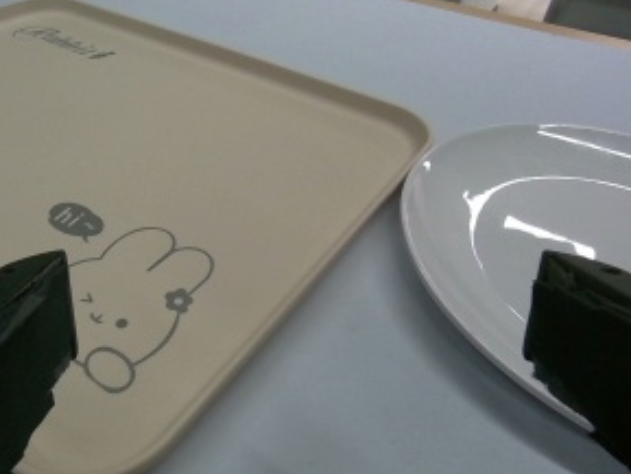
Q1. Compare the depth of pixel (289, 437) and pixel (27, 101); which is closer to the camera?
A1. Pixel (289, 437).

Q2. Estimate, in the real 3D scene, the distance from pixel (103, 237) to pixel (311, 18). (in cm) Round it.
A2. 32 cm.

Q3. Work out how far pixel (339, 103) is from the camera's viewpoint. (in cm) Round it.
A3. 31 cm.

Q4. Camera distance of pixel (311, 18) (cm)? Round it.
A4. 44 cm.

Q5. How far into the scene is pixel (77, 234), counting from the camera (cm)? Round it.
A5. 21 cm.

